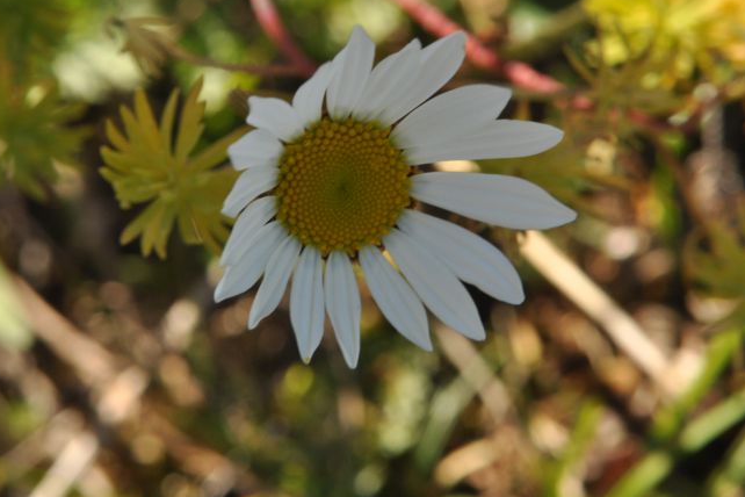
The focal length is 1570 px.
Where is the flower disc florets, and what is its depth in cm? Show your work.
Pixel: (341, 185)
Opposite edges: (290, 232), (390, 141)
Apparent span = √((390 - 290)² + (232 - 141)²) = 135 px
Physical span ≈ 1.3 cm
Depth = focal length × physical span / apparent span = 1570 × 1.3 / 135 = 15.1 cm
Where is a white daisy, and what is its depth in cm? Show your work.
Pixel: (375, 197)
Opposite edges: (215, 295), (556, 128)
Apparent span = √((556 - 215)² + (295 - 128)²) = 380 px
Physical span ≈ 3.5 cm
Depth = focal length × physical span / apparent span = 1570 × 3.5 / 380 = 14.5 cm
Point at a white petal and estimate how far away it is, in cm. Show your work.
Pixel: (491, 199)
Opposite edges: (410, 182), (576, 216)
Apparent span = √((576 - 410)² + (216 - 182)²) = 169 px
Physical span ≈ 1.6 cm
Depth = focal length × physical span / apparent span = 1570 × 1.6 / 169 = 14.9 cm
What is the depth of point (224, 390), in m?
0.229
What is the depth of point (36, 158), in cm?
16.4
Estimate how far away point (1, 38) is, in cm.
17.1
